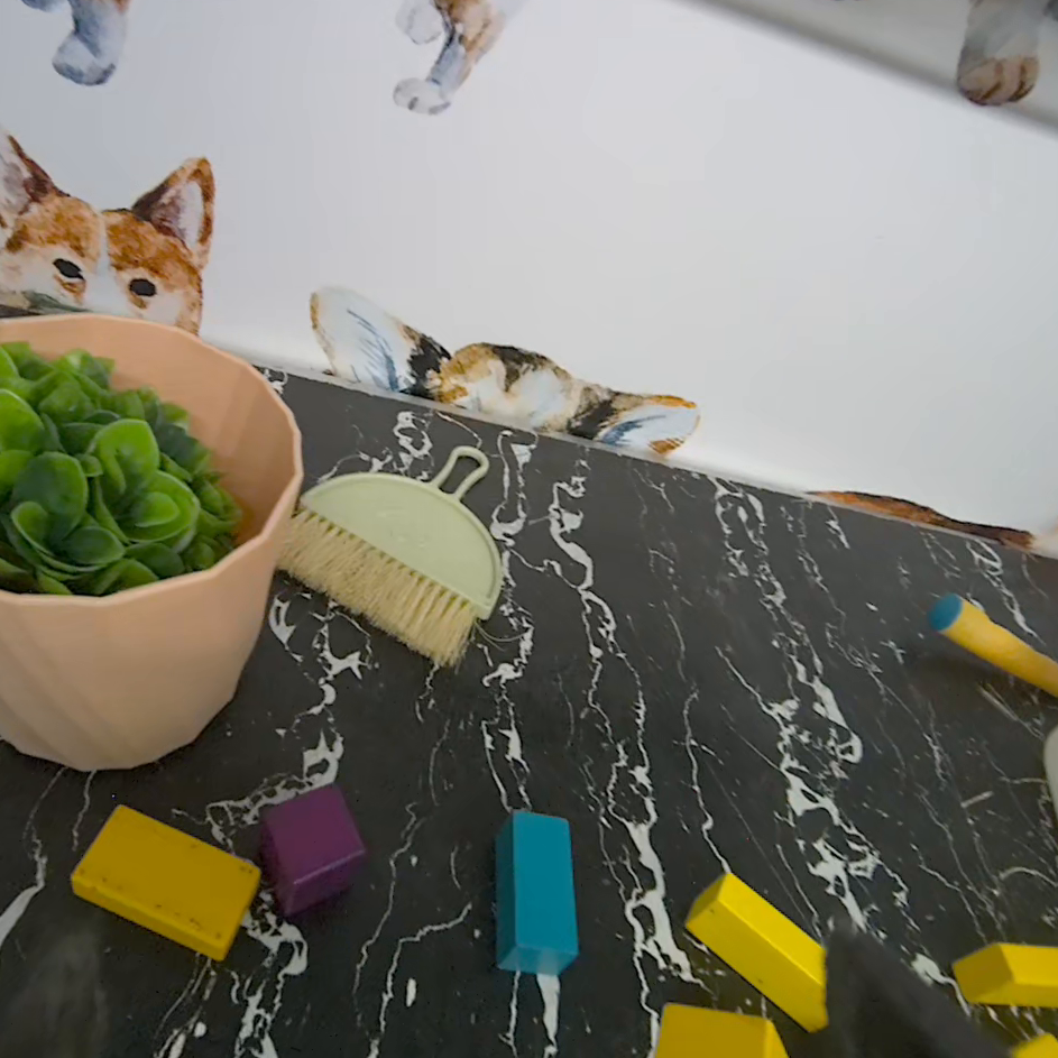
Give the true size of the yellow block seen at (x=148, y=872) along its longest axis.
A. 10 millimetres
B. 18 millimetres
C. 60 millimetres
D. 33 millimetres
C
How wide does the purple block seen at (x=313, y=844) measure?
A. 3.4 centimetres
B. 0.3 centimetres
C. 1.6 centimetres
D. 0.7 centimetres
A
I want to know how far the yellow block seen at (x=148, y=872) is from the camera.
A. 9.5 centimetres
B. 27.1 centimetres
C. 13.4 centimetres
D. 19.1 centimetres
B
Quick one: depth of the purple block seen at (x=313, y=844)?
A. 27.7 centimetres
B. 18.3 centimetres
A
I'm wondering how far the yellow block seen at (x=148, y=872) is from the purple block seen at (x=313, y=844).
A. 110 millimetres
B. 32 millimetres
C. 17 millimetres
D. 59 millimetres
D
